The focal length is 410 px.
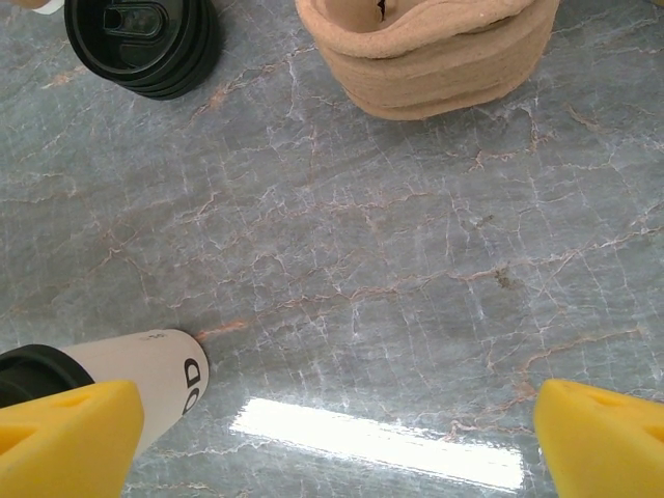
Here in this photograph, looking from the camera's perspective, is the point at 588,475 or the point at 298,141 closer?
the point at 588,475

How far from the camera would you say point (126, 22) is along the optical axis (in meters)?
0.272

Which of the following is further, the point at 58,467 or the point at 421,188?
the point at 421,188

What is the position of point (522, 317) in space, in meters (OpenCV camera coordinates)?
(0.107, 0.042, 0.233)

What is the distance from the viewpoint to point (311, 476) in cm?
27.1

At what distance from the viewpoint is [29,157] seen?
1.190 ft

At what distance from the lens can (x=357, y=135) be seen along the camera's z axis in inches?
10.50

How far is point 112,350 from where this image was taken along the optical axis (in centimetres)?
23.0

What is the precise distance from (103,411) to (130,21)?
283 mm

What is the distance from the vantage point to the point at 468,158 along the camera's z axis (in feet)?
0.802

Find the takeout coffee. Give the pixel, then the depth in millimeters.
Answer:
[146, 375], 233 millimeters

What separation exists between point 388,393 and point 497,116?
7.17 inches

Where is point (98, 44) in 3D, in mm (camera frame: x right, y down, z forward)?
(-160, -136, 270)

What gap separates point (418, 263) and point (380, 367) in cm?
7.1

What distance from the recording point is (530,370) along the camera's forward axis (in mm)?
231

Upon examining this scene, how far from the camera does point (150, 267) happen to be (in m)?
0.317

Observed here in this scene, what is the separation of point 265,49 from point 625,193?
247mm

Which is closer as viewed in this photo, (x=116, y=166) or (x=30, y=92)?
(x=116, y=166)
